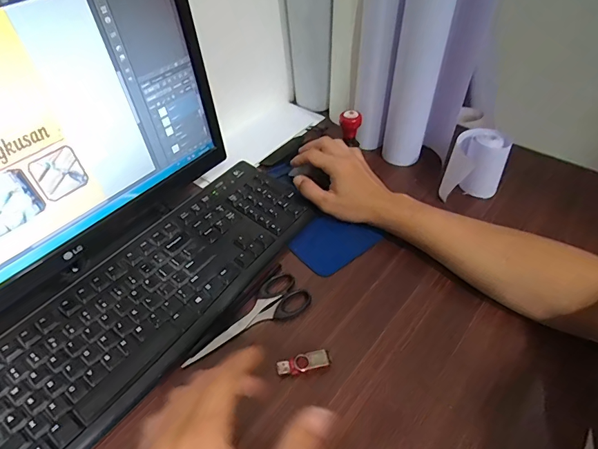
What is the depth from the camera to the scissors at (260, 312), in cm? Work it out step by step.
Edge pixels: (183, 368), (280, 273)
True size across the view ≈ 15.1 cm
Apparent size = √((280 - 183)² + (368 - 273)²) = 136 px
Focal length ≈ 390 px
Depth = focal length × true size / apparent size = 390 × 15.1 / 136 = 43.3 cm
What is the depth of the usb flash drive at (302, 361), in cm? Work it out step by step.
Edge pixels: (276, 371), (329, 356)
True size across the view ≈ 5.5 cm
Apparent size = √((329 - 276)² + (371 - 356)²) = 55 px
Depth = focal length × true size / apparent size = 390 × 5.5 / 55 = 39.0 cm
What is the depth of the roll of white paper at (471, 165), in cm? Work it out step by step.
Edge pixels: (470, 129), (445, 202)
True size across the view ≈ 11.0 cm
Apparent size = √((470 - 445)² + (202 - 129)²) = 77 px
Depth = focal length × true size / apparent size = 390 × 11.0 / 77 = 55.7 cm
